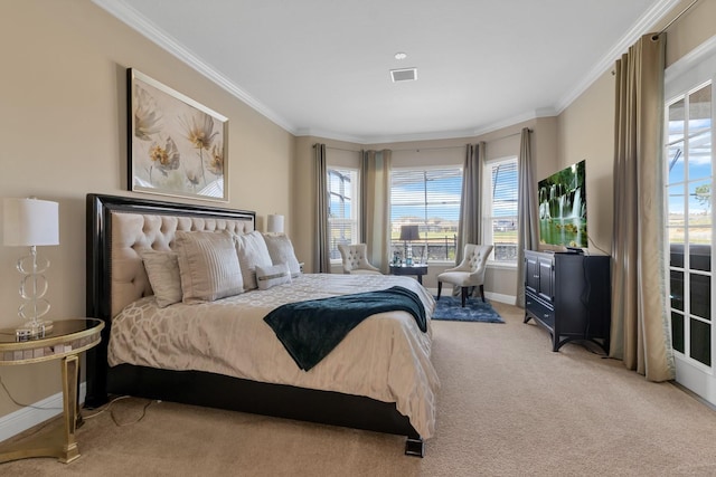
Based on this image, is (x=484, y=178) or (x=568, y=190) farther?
(x=484, y=178)

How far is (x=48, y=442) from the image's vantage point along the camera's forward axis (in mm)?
1869

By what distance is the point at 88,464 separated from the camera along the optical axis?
1.75m

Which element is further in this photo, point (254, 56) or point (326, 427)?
point (254, 56)

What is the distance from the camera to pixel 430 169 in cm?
628

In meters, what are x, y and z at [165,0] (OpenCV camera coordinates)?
(-1.49, -1.84, 2.59)

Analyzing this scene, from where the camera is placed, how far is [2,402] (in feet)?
6.42

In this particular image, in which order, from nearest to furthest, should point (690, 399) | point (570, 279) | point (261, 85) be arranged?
point (690, 399) → point (570, 279) → point (261, 85)

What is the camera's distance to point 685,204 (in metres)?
2.60

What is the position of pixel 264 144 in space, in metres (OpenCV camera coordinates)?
(-1.35, -1.36, 4.88)

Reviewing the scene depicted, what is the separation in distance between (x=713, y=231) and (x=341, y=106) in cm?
411

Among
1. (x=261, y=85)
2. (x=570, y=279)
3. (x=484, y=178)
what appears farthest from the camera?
(x=484, y=178)

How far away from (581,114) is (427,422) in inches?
166

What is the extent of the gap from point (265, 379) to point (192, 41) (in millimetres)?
3090

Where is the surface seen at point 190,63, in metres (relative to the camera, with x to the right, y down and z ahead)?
(-1.69, -1.77, 3.39)

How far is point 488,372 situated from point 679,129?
249 cm

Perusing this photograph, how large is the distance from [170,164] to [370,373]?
8.65 feet

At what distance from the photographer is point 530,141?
5105 millimetres

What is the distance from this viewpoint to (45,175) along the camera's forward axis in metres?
2.14

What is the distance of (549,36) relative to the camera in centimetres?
310

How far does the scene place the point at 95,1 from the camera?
2.45 metres

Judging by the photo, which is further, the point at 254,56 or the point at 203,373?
the point at 254,56

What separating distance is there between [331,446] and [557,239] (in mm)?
3296
